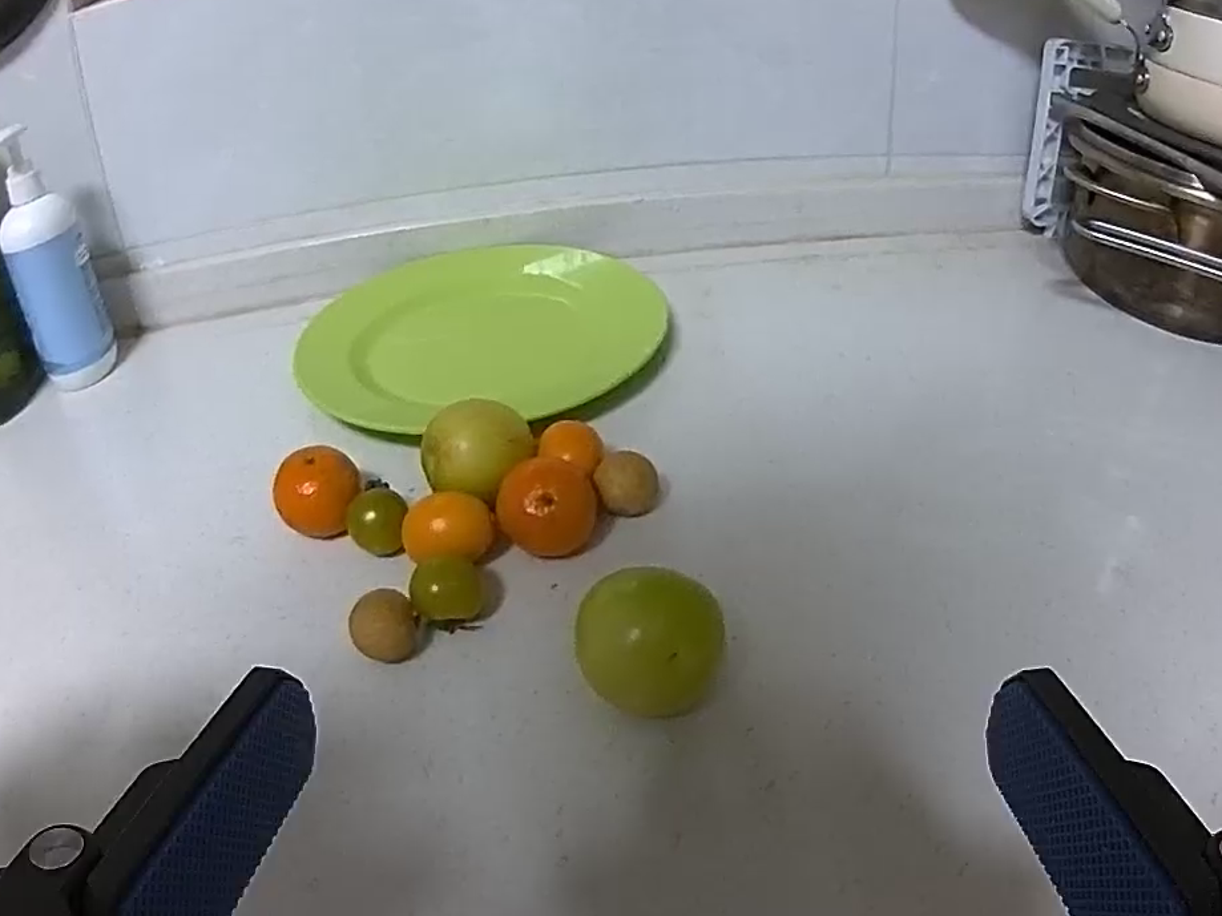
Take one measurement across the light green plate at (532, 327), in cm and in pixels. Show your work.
True size ≈ 21.8 cm
Edges: (295, 359), (668, 315)
Size in the image = √((668 - 295)² + (359 - 315)²) = 376 px
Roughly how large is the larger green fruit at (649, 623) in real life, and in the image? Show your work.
True size ≈ 4.8 cm
Edges: (649, 568), (649, 717)
Size in the image = 717 - 568 = 149 px
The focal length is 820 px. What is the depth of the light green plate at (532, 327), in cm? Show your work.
Distance from the camera = focal length × true size / size in the image = 820 × 21.8 / 376 = 47.5 cm
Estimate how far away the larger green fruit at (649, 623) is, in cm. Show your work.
Distance from the camera = focal length × true size / size in the image = 820 × 4.8 / 149 = 26.4 cm
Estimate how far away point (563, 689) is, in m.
0.28
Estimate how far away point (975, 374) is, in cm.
44.4
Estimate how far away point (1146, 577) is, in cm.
30.7
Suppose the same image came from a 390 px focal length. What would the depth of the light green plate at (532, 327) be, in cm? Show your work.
Distance from the camera = focal length × true size / size in the image = 390 × 21.8 / 376 = 22.6 cm
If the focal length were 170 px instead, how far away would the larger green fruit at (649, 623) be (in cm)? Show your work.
Distance from the camera = focal length × true size / size in the image = 170 × 4.8 / 149 = 5.5 cm
